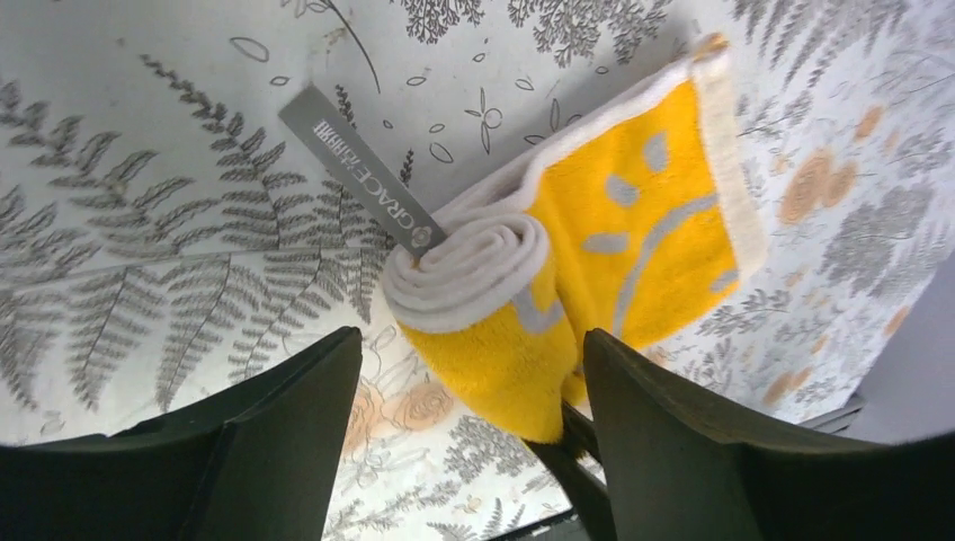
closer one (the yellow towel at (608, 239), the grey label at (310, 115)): grey label
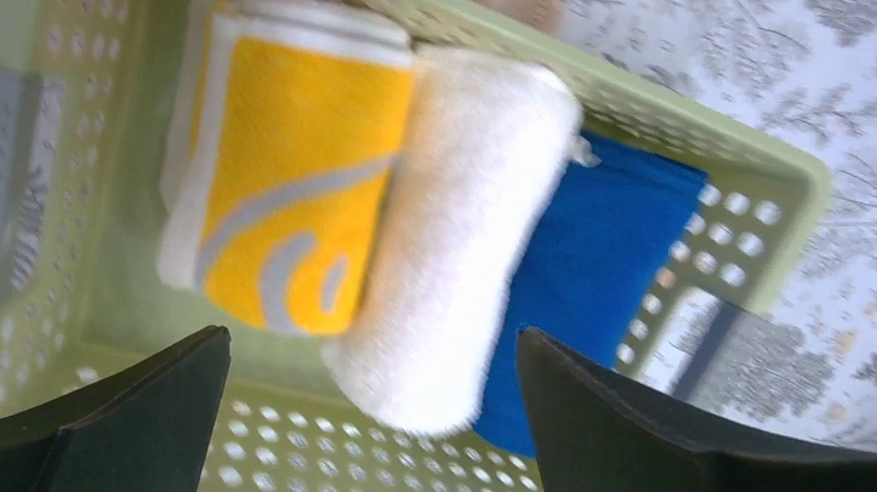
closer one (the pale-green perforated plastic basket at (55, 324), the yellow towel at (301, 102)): yellow towel
